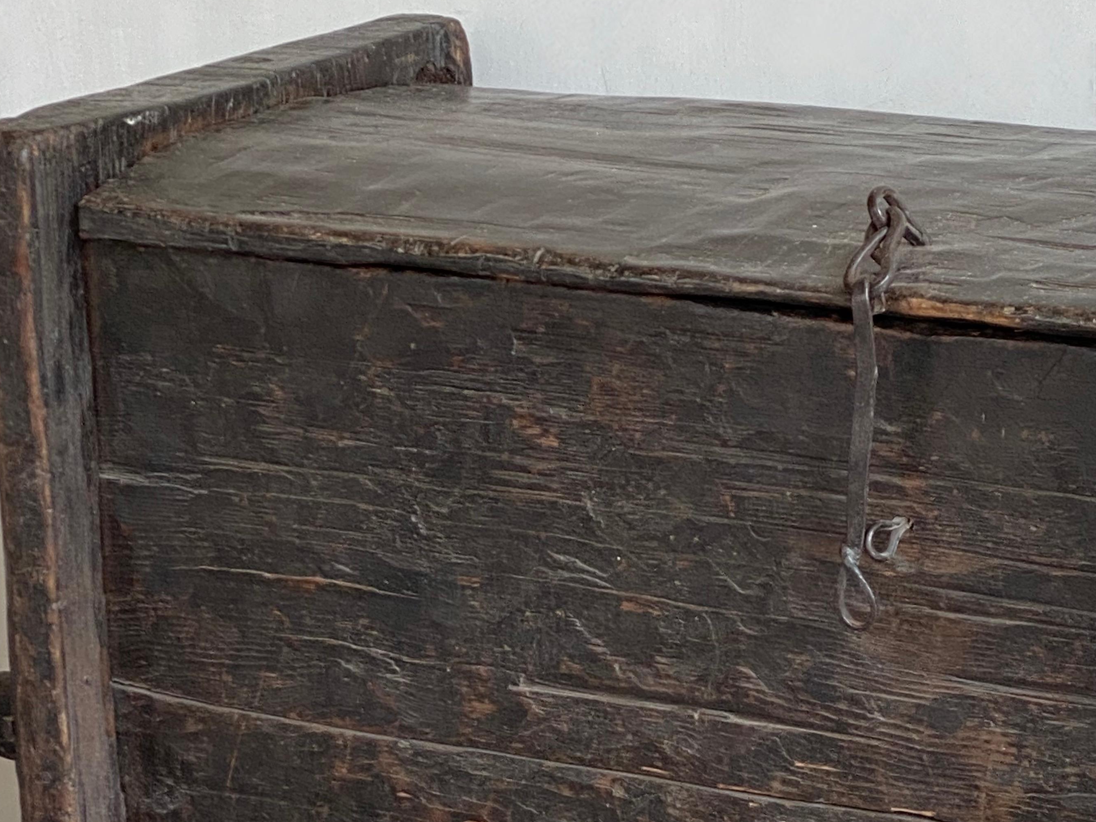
What's the as-the-crow-flies distance from point (94,548) to the metal chain @ (865,305) in centimetres? Leave out the unit.

56

Compare the depth of point (94,548) and point (611,59); which is closer to the camera?

point (94,548)

Tell me if the metal chain is nearer to the camera than 340 centimetres.

yes

distance from camera to point (1035,247) in centimetres? Leave out the unit.

197

What's the distance from my viewpoint to point (176,492) in centimetres? Leave out the unit.

214

Any idea how far point (176,492) is from point (611,59) in centimetres? Leave out the unit.

59

